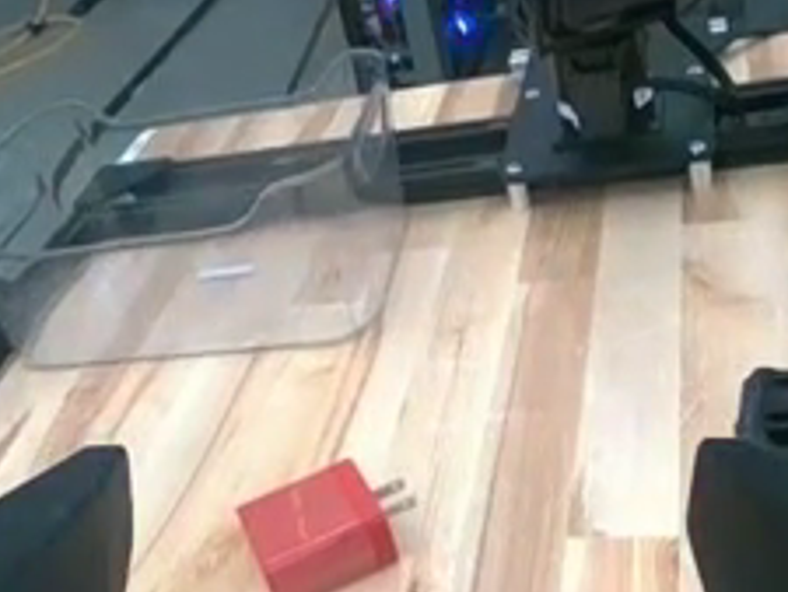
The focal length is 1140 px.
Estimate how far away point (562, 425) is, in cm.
52.3
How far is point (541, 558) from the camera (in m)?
0.46
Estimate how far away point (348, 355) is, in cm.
61.7
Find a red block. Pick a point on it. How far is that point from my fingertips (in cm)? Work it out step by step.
Where the fingertips would meet: at (427, 494), depth ≈ 11.0 cm
Red block: at (320, 530), depth ≈ 46.6 cm
Ahead = object depth - fingertip depth = 46.6 - 11.0 = 35.6 cm
Right of the fingertips ≈ -1.1 cm
Down from the fingertips ≈ 7.7 cm
Straight-line distance = sqrt(ahead^2 + right^2 + down^2) = sqrt(35.6^2 + (-1.1)^2 + 7.7^2) = 36.4 cm
